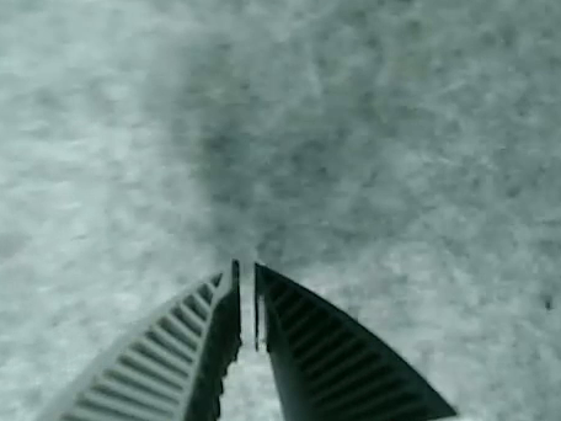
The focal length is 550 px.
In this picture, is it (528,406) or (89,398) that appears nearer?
(89,398)

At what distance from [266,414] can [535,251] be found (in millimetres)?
76

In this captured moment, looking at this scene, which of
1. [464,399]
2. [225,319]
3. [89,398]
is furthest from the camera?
[464,399]

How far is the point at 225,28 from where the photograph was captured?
0.105 metres

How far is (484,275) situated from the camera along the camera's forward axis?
12.3 cm

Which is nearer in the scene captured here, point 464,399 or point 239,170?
point 239,170

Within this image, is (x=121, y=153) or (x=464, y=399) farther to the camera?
(x=464, y=399)

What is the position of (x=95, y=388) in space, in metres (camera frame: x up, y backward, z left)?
(-0.027, -0.087, 0.028)

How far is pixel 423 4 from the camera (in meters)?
0.100

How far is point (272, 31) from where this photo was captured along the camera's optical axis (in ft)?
0.342

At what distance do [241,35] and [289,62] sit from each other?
0.010m

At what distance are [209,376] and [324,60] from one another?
0.200ft

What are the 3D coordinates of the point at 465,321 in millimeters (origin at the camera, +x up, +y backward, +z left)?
(-26, -129, -43)

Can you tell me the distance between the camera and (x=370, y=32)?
103 millimetres

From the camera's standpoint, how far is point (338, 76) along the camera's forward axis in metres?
0.107

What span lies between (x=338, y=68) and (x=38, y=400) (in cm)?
11.0

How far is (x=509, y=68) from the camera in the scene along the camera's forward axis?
0.104 metres

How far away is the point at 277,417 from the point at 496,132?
88mm

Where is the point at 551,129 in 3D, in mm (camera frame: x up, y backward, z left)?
(16, -108, -54)

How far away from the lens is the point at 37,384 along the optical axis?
5.59 inches

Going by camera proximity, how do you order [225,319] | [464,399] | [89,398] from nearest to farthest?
[89,398], [225,319], [464,399]

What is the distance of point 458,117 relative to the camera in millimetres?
108

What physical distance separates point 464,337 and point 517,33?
0.069 m
